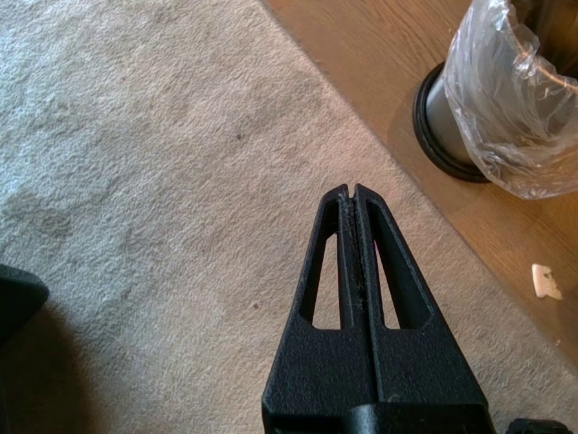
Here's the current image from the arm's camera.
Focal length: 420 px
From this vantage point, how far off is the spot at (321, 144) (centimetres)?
73.4 centimetres or so.
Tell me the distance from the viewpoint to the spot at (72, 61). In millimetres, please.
It's roughly 776 millimetres from the lens.
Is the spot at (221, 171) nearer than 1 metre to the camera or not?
Yes.
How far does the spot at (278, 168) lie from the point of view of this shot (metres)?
Looks like 0.726 metres.
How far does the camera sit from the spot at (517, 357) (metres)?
Its depth is about 0.650 metres.
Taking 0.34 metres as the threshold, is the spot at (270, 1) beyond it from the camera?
Yes.
